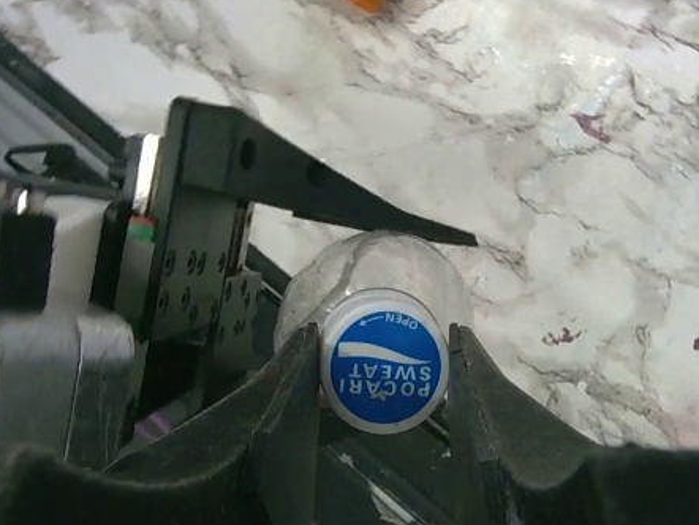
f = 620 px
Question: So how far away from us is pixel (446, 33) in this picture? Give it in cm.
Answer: 40.1

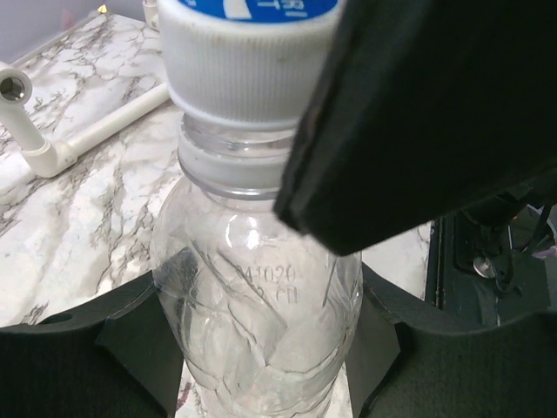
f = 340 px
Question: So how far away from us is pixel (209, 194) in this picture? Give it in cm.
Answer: 7.2

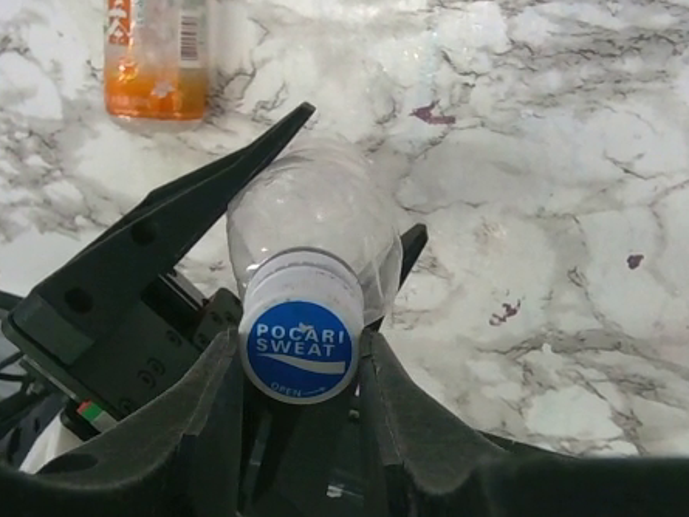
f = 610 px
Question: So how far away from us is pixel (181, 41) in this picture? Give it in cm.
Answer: 38.4

